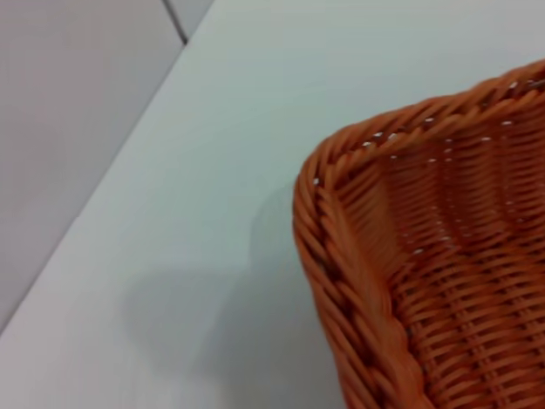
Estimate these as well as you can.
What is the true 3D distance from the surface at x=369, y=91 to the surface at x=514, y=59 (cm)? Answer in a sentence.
Measured in 3D, the distance from the surface at x=369, y=91 to the surface at x=514, y=59 is 8.0 cm.
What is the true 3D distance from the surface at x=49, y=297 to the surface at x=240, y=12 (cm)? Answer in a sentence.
Measured in 3D, the distance from the surface at x=49, y=297 to the surface at x=240, y=12 is 21.2 cm.
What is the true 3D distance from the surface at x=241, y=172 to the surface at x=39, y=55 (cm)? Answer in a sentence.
Measured in 3D, the distance from the surface at x=241, y=172 to the surface at x=39, y=55 is 11.9 cm.
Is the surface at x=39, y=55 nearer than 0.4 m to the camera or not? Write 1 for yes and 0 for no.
1
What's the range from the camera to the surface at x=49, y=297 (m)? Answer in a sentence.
The estimated depth of the surface at x=49, y=297 from the camera is 0.298 m.
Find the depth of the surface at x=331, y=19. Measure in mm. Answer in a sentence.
From where the picture was taken, the surface at x=331, y=19 is about 335 mm away.
